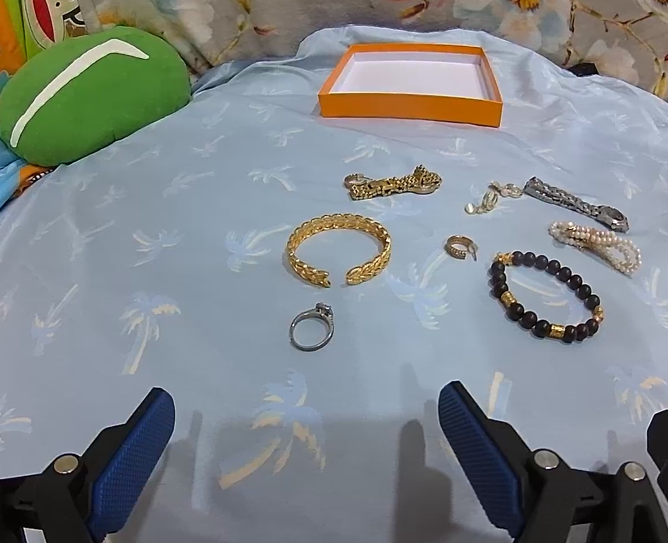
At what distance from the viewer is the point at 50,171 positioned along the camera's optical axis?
42.9cm

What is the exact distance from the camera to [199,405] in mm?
140

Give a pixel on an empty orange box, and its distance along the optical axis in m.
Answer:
[411,82], 0.436 m

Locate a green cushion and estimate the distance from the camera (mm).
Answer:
[93,93], 414 mm

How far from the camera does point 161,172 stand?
0.33 meters

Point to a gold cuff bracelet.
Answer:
(339, 250)

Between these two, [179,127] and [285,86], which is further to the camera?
[285,86]

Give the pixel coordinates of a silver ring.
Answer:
[310, 327]

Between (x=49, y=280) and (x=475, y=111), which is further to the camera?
(x=475, y=111)

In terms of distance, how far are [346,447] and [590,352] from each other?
0.13 m

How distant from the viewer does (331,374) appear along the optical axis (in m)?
0.15

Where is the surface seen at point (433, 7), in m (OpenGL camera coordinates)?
(0.175, 0.438, -0.456)

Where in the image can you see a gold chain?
(393, 181)

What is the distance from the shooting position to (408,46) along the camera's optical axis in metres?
0.46

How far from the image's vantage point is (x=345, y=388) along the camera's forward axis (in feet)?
0.47

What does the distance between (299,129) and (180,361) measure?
286mm

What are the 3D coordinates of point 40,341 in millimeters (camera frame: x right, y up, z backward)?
(-189, -43, -170)

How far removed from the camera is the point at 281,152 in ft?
1.05

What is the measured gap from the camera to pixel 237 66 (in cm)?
56.4

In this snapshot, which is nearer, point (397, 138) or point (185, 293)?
point (185, 293)

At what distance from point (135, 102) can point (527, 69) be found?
1.982 feet

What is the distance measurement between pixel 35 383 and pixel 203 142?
0.31 m
